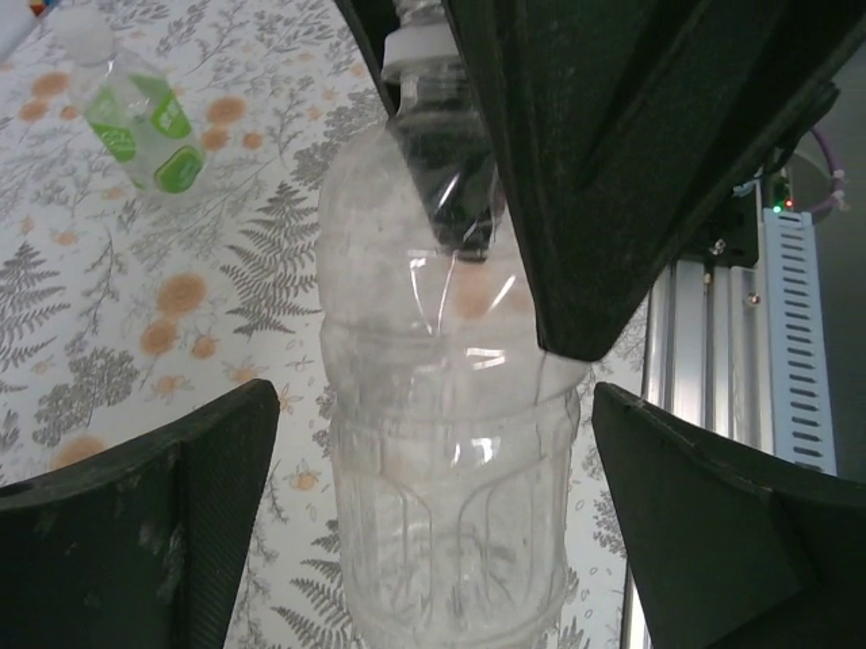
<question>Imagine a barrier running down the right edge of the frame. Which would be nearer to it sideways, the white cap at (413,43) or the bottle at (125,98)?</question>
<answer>the white cap</answer>
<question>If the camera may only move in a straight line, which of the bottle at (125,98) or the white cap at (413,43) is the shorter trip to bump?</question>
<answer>the white cap</answer>
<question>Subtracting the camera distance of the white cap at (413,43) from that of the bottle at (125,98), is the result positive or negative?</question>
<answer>positive</answer>
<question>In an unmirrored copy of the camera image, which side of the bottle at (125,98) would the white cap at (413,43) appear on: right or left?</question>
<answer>right</answer>
